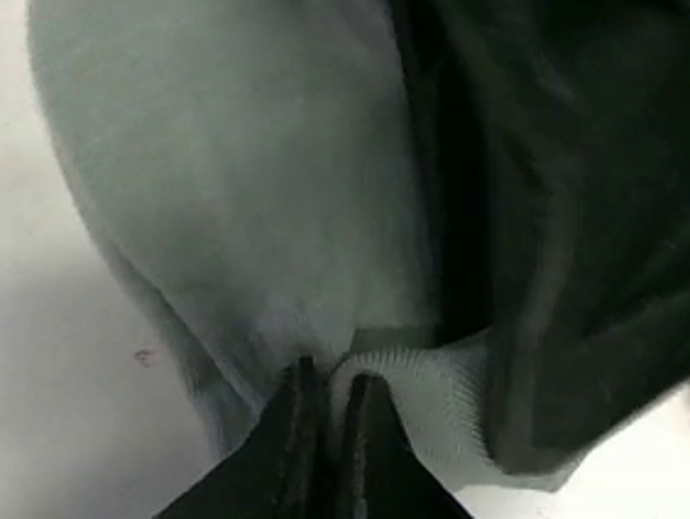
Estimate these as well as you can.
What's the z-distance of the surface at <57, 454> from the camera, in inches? 5.5
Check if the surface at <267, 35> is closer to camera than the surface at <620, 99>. no
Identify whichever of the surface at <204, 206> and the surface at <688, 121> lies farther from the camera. surface at <204, 206>
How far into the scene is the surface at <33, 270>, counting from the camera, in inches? 5.5
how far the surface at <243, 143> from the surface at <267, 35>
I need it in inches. 0.7
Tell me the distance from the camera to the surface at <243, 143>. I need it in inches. 6.0
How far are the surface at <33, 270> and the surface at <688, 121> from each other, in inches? 3.7
